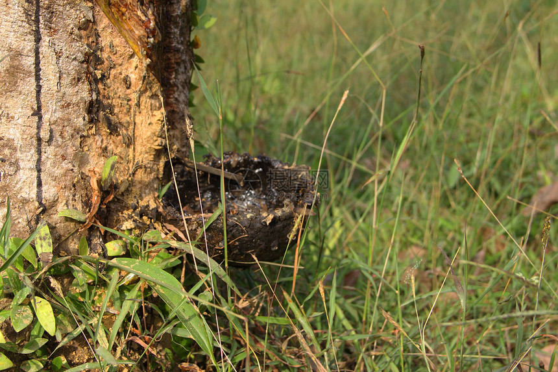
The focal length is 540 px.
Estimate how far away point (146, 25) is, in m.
0.581
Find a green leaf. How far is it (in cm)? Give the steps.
Location: (172, 299)
Edge pixels: (126, 258), (215, 361)
Size in pixels = √((215 − 126)² + (361 − 258)²) = 136 px
Real size ≈ 14.0 cm
Distance from the camera = focal length × real size ÷ size in pixels = 540 × 14.0 ÷ 136 = 55.6 cm
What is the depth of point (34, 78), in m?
0.548
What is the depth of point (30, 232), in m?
0.561
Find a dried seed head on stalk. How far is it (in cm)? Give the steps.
Location: (545, 232)
Edge pixels: (543, 248), (548, 215)
Size in pixels = √((548 − 543)² + (248 − 215)²) = 33 px
Real size ≈ 3.4 cm
Distance from the camera = focal length × real size ÷ size in pixels = 540 × 3.4 ÷ 33 = 55.6 cm
